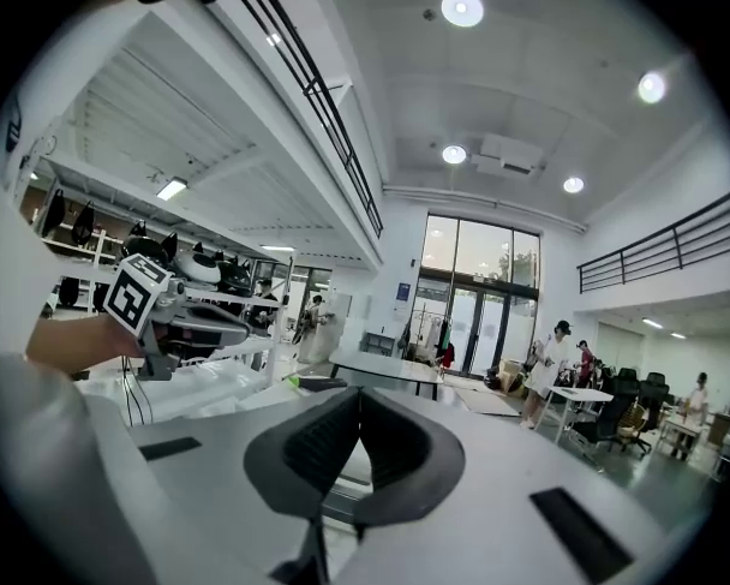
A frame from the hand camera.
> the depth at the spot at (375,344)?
438.1 centimeters
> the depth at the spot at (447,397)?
286.8 centimeters
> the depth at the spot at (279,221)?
322.1 centimeters
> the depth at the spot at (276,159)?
128.4 centimeters
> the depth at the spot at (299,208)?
264.3 centimeters
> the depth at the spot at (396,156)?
440.1 centimeters
